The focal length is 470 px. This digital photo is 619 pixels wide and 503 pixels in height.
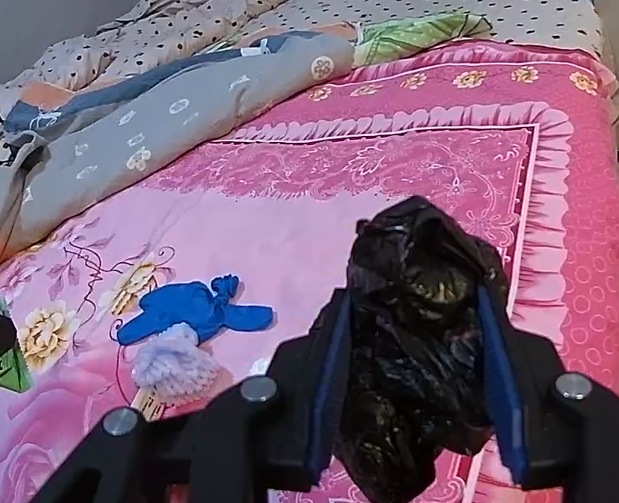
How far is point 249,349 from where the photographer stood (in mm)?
417

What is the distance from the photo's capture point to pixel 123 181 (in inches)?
28.92

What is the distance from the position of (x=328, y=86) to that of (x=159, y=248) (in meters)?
0.435

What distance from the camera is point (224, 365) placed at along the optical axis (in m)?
0.411

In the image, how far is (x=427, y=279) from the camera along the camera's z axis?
0.347ft

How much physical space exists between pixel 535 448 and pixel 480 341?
42 millimetres

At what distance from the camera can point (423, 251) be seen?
0.352 feet

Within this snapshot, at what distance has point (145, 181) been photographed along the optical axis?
0.737m

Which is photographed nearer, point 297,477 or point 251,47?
point 297,477

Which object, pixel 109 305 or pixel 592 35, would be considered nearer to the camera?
pixel 109 305

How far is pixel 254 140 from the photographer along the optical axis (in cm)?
72.7

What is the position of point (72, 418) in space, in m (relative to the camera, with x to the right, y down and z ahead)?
(-0.245, 0.171, 0.403)

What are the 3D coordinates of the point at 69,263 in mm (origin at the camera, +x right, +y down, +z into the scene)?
(-353, 29, 615)

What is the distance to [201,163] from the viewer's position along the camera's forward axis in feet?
2.358

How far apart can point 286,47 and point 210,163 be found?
37.3 cm

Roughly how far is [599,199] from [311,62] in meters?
0.576

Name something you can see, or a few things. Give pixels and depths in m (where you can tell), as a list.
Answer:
- white foam net [175, 367]
- blue glove [194, 310]: 0.447 m
- balled black plastic bag [420, 352]: 0.104 m

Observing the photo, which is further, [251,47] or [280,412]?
[251,47]
